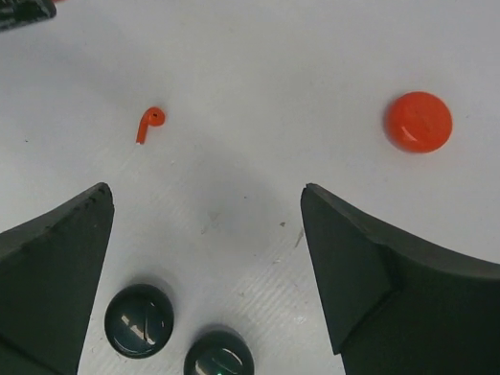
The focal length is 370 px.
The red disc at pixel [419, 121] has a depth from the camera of 28.6 centimeters.
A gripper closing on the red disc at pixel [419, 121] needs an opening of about 5.0 centimeters.
